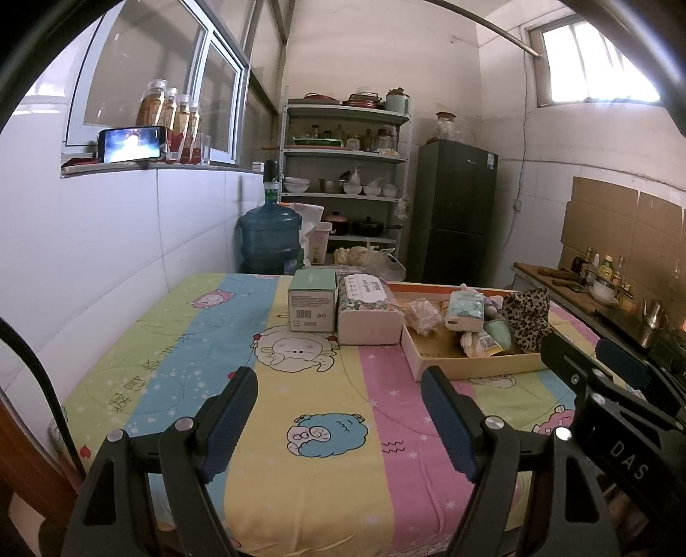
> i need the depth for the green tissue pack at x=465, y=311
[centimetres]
32.8cm.
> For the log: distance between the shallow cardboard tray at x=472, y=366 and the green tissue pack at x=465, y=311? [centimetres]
8.0cm.
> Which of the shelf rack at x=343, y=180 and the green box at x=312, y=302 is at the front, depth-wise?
The green box.
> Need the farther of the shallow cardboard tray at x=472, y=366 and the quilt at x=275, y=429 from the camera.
The shallow cardboard tray.
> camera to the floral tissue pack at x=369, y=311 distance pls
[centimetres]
33.1cm.
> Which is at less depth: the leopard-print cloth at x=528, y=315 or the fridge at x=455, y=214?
The leopard-print cloth.
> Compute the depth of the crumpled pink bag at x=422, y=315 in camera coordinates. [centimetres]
37.3cm.
